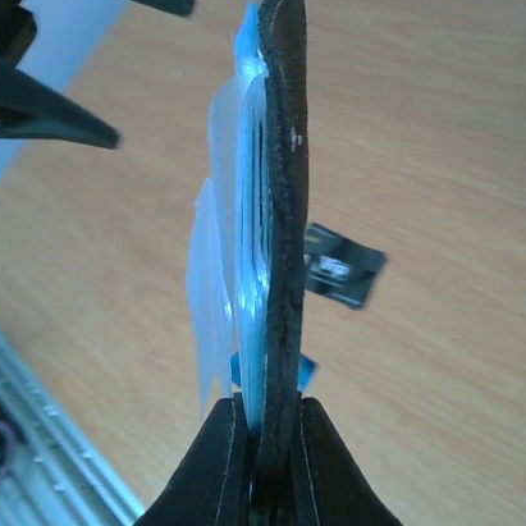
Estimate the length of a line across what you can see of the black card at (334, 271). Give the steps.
Physical span ~ 5.4 cm
Edges: (325, 294), (349, 239)
Apparent span = sqrt((349 - 325)**2 + (294 - 239)**2) = 60 px
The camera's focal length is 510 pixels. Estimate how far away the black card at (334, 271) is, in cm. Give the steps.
Depth = focal length * physical span / apparent span = 510 * 5.4 / 60 = 45.9 cm
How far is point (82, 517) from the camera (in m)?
0.46
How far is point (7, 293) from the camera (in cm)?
63.3
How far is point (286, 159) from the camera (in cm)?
8.3
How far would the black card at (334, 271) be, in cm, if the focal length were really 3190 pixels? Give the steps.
Depth = focal length * physical span / apparent span = 3190 * 5.4 / 60 = 287.1 cm
